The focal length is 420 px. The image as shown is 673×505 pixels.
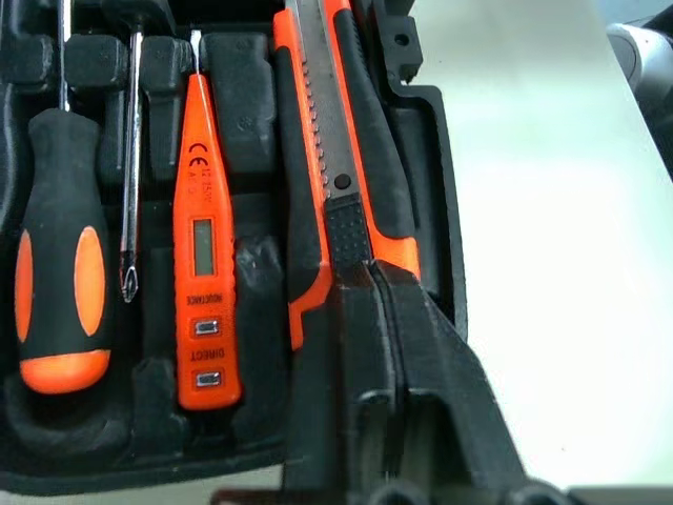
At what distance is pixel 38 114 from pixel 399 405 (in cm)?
13.6

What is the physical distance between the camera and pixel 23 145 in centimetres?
12.0

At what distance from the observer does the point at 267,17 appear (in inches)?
5.89

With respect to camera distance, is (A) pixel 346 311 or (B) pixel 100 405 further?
(B) pixel 100 405

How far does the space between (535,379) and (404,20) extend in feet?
0.413

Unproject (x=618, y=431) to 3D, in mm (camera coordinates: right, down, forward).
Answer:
(90, 57, 127)

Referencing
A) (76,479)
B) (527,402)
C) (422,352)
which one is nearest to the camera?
(422,352)

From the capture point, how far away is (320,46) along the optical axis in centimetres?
13.3

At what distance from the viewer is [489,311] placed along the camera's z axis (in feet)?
0.434

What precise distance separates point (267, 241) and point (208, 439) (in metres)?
0.056

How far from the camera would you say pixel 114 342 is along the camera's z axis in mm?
114

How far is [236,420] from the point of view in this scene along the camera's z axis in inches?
4.20

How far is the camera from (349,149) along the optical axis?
0.120 m

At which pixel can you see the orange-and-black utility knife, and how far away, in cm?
(337,158), 12.0 cm

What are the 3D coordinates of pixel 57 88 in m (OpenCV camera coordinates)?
(-0.086, -0.051, 0.127)

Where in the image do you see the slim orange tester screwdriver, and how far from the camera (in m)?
(203, 230), 0.117 m

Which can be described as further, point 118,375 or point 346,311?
point 118,375

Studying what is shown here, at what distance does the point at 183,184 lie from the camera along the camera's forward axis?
0.121 m

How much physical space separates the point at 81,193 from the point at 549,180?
0.153 meters
